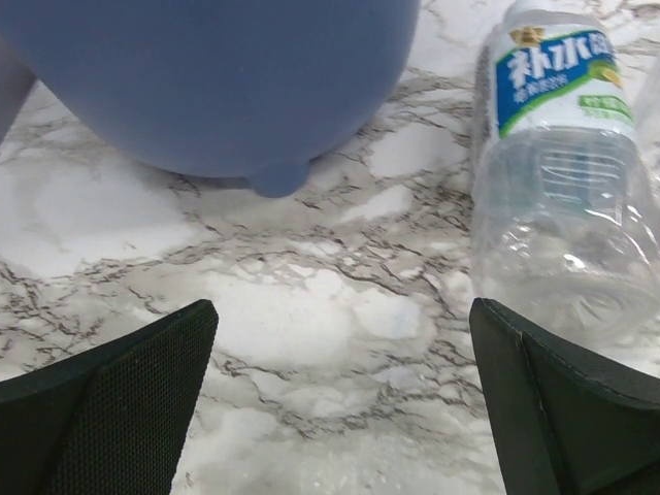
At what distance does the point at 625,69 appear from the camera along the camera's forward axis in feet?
0.896

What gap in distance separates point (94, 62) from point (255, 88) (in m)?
0.058

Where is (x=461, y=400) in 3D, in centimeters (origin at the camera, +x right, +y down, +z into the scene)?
(5.5, 6.4, 18.2)

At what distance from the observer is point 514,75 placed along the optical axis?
7.47 inches

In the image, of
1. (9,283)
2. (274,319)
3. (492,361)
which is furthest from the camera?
(9,283)

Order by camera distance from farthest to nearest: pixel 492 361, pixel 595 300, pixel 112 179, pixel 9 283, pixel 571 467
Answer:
pixel 112 179 > pixel 9 283 > pixel 595 300 > pixel 492 361 > pixel 571 467

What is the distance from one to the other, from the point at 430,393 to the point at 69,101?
0.661 feet

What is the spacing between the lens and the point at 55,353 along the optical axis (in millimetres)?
219

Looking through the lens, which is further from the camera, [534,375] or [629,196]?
[629,196]

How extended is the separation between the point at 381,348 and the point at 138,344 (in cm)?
11.7

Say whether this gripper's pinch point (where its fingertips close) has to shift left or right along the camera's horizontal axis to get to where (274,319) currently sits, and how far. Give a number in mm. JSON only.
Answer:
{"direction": "left", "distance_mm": 30}

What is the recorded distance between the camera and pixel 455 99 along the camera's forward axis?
27.6 centimetres

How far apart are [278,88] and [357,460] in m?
0.155

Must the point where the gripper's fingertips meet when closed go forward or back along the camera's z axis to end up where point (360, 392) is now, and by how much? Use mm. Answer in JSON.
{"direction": "forward", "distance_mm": 41}

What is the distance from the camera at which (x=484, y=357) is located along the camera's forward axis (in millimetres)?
132

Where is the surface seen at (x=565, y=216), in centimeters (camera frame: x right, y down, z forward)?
(8.2, -1.1, 14.9)

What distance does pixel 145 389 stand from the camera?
105 millimetres

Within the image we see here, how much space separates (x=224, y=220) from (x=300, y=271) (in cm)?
5.6

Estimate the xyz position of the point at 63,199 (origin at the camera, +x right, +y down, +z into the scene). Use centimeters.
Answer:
(-15.5, -2.8, 27.2)

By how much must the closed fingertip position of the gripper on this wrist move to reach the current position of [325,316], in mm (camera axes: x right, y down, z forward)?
(-6, 12, 62)

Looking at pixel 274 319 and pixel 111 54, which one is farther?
pixel 274 319

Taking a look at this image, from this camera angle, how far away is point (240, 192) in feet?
0.845

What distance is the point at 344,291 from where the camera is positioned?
0.709 feet

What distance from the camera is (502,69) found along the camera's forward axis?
7.75 inches

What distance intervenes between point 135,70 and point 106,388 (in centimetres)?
12.7

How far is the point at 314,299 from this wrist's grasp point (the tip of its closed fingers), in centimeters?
6.8

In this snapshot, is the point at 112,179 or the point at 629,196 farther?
the point at 112,179
